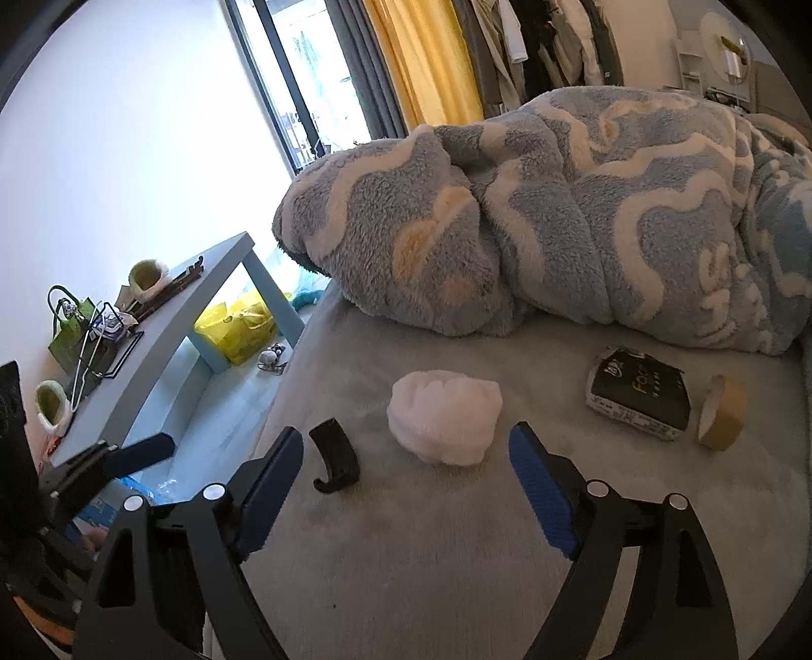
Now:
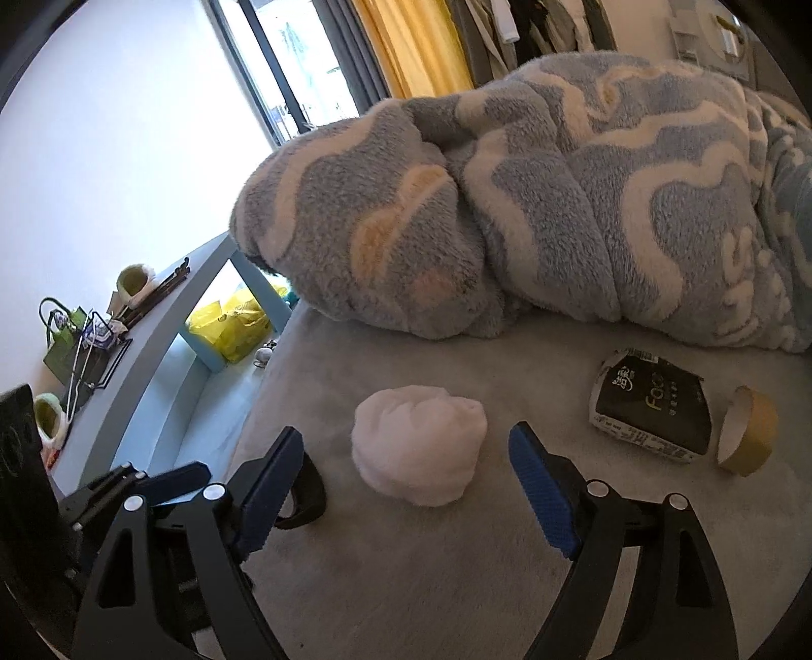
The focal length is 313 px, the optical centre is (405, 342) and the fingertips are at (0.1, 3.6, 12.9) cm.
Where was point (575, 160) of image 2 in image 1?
[577, 187]
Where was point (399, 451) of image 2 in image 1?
[432, 418]
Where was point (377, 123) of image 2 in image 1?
[417, 148]
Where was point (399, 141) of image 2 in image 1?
[435, 165]
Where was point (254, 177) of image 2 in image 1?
[299, 183]
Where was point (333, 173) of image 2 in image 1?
[381, 188]
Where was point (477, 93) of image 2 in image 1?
[498, 124]
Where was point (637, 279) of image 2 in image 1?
[625, 286]
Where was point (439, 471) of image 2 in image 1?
[466, 434]
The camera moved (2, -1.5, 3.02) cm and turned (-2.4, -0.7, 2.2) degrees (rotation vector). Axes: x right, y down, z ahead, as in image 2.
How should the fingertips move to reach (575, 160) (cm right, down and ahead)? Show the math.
Match in image 1: (577, 187)
Lens distortion: too large to triangulate
Estimated depth ~ 14.1 cm
Right of the camera ~ 10.0 cm
Down from the camera ~ -10.7 cm
From the fingertips = (right, down, depth) - fingertips = (10.0, -10.7, 14.1) - (0.1, 3.6, 12.9) = (9.9, -14.3, 1.2) cm
Between the fingers? no
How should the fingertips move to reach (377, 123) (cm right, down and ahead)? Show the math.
Match in image 1: (417, 148)
Lens distortion: too large to triangulate
Estimated depth ~ 13.9 cm
Right of the camera ~ -1.5 cm
Down from the camera ~ -11.9 cm
From the fingertips = (right, down, depth) - fingertips = (-1.5, -11.9, 13.9) - (0.1, 3.6, 12.9) = (-1.6, -15.5, 1.0) cm
Between the fingers? no
